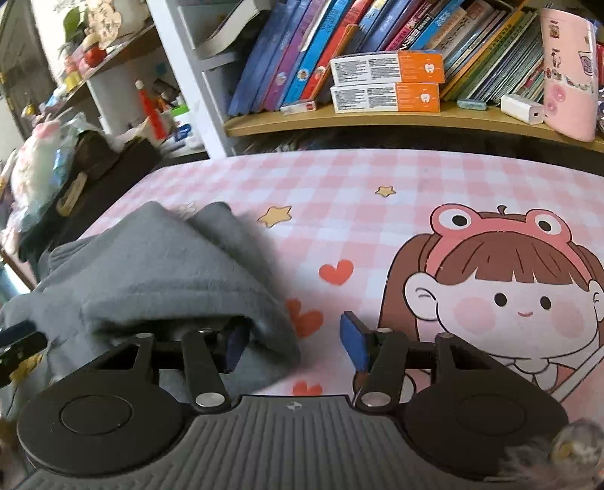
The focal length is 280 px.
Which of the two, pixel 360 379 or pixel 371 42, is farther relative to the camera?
pixel 371 42

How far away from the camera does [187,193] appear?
38.7 cm

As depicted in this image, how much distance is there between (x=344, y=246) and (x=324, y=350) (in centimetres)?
9.1

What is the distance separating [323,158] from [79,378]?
0.345 metres

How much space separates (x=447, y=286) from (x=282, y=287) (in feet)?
0.387

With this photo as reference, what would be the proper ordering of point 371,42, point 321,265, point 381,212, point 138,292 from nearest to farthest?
point 138,292
point 321,265
point 381,212
point 371,42

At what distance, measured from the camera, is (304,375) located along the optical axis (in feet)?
0.496

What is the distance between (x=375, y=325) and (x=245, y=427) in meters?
0.131

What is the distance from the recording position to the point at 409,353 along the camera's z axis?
0.260ft

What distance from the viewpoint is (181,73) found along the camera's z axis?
36.0cm

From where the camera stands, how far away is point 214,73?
410mm

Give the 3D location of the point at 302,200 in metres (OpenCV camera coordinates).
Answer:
(0.011, -0.051, 0.287)

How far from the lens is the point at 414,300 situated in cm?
16.8

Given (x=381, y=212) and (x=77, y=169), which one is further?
(x=77, y=169)

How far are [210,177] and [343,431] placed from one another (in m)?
0.408

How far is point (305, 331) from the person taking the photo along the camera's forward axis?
0.173 m

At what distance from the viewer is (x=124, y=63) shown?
0.585 metres

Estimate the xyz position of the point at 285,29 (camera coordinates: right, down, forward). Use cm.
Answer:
(-1.0, -34.7, 34.0)

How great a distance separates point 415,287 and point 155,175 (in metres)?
0.522

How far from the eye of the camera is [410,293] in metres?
0.173

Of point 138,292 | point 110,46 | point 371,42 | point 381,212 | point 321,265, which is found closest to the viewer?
point 138,292

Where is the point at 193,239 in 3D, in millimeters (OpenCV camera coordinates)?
(-62, -7, 170)

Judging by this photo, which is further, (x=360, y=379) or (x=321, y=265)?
(x=321, y=265)
